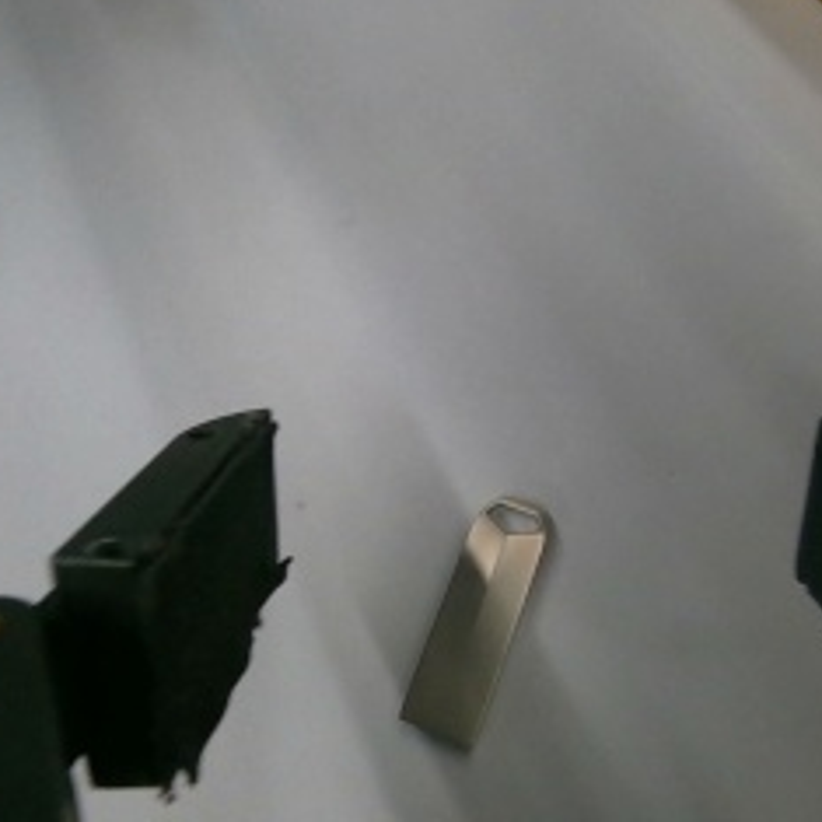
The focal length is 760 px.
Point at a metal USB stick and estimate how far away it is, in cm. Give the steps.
Location: (477, 624)
Edge pixels: (434, 736), (522, 501)
Size in the image = √((522 - 434)² + (736 - 501)²) = 251 px
Real size ≈ 3.9 cm
Distance = focal length × real size / size in the image = 760 × 3.9 / 251 = 11.8 cm
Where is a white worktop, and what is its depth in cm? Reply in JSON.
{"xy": [599, 246], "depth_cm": 14.8}
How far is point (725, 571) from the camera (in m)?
0.122
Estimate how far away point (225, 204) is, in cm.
16.0
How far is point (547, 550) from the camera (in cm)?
12.6
